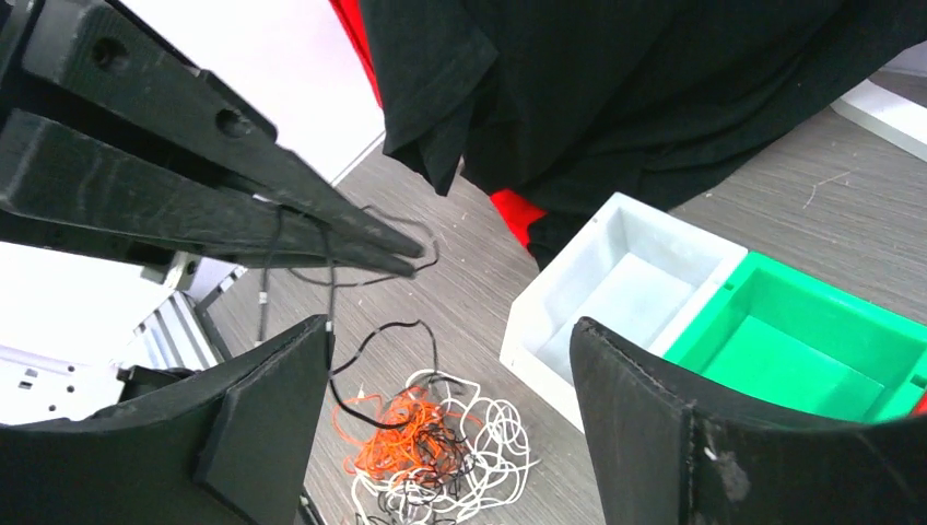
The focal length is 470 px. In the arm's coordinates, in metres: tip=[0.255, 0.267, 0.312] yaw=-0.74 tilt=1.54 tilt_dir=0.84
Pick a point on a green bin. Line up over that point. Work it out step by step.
Green bin: at (786, 339)
Going straight down, the gripper lands at: (593, 509)
Gap right in the picture ≈ 0.173 m
Gap up in the picture ≈ 0.108 m
Picture right, in the arm's axes = (cos(yaw), sin(yaw)) = (cos(-0.74), sin(-0.74)) = (0.738, -0.674)
Picture up, in the arm's axes = (-sin(yaw), cos(yaw)) = (0.674, 0.738)
Move = gap right × picture right + gap up × picture up = 0.173 × (0.738, -0.674) + 0.108 × (0.674, 0.738) = (0.200, -0.037) m
Goal = tip + move = (0.255, 0.267) + (0.200, -0.037) = (0.455, 0.230) m
Length of the move = √(0.200² + (-0.037)²) = 0.203 m
Lined up to begin with (within 0.02 m)? 0.203 ≥ 0.02, so no
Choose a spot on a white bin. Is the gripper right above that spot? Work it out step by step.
White bin: at (635, 276)
Going straight down, the gripper lands at: (593, 509)
Gap right in the picture ≈ 0.077 m
Gap up in the picture ≈ 0.199 m
Picture right, in the arm's axes = (cos(yaw), sin(yaw)) = (cos(-0.74), sin(-0.74)) = (0.738, -0.674)
Picture up, in the arm's axes = (-sin(yaw), cos(yaw)) = (0.674, 0.738)
Move = gap right × picture right + gap up × picture up = 0.077 × (0.738, -0.674) + 0.199 × (0.674, 0.738) = (0.191, 0.095) m
Goal = tip + move = (0.255, 0.267) + (0.191, 0.095) = (0.446, 0.362) m
Length of the move = √(0.191² + 0.095²) = 0.213 m
Lined up (within 0.02 m)? 0.213 ≥ 0.02, so no
